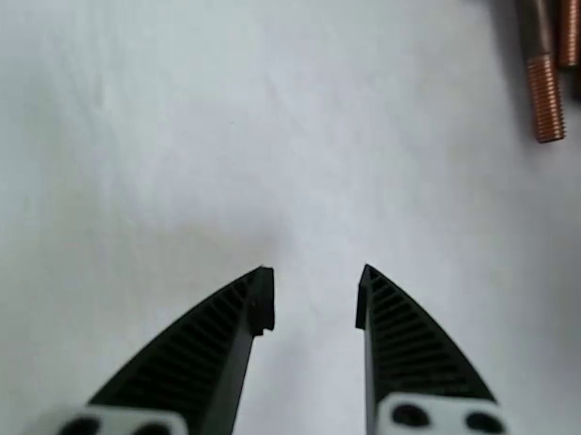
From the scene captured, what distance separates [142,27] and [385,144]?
111 millimetres

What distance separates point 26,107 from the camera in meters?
0.187

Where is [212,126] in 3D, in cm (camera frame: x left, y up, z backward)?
(3.2, 3.7, -17.4)

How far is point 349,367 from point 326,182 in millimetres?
74

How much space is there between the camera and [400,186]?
163mm

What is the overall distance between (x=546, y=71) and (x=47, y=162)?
0.657 ft

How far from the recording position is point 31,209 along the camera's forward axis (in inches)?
7.44

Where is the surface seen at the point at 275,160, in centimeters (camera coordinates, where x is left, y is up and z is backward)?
(0.6, 2.3, -17.1)

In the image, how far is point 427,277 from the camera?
0.163 m

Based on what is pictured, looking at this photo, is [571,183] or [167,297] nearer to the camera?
[571,183]

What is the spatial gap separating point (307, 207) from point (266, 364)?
2.63 inches

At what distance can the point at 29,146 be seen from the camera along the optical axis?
0.188m

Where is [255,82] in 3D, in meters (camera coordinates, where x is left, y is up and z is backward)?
(0.014, 0.054, -0.171)

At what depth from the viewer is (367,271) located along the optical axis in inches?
5.04

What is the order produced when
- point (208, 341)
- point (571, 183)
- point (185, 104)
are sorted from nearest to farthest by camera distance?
1. point (208, 341)
2. point (571, 183)
3. point (185, 104)

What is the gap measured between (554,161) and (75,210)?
7.57 inches

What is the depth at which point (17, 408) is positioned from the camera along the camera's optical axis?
194 mm

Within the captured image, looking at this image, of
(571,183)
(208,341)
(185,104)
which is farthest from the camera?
(185,104)

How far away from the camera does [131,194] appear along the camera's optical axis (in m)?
0.181

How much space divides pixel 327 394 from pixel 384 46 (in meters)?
0.138

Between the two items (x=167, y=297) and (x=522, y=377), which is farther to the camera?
(x=167, y=297)

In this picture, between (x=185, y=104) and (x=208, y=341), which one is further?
(x=185, y=104)

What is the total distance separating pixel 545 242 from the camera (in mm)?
156
